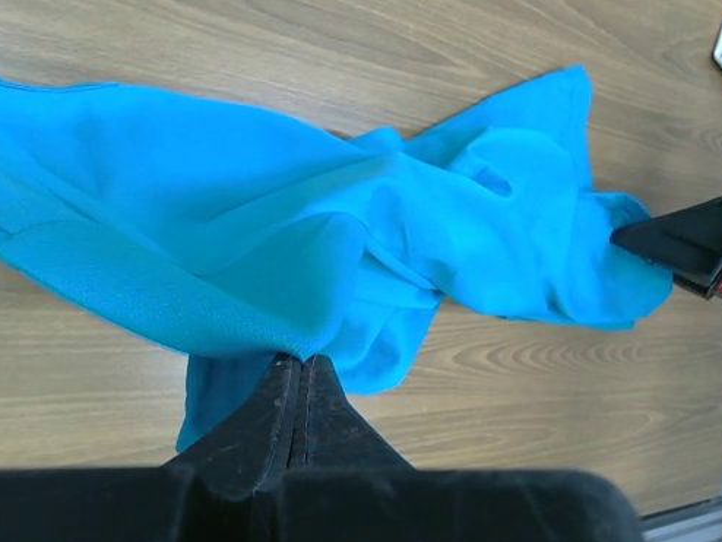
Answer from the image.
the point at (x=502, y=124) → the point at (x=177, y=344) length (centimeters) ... 31.5
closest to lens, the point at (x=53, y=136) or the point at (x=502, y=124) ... point at (x=53, y=136)
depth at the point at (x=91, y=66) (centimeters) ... 28.2
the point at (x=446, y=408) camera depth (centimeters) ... 44.9
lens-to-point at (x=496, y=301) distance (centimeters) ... 40.3
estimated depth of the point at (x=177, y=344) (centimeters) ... 16.5
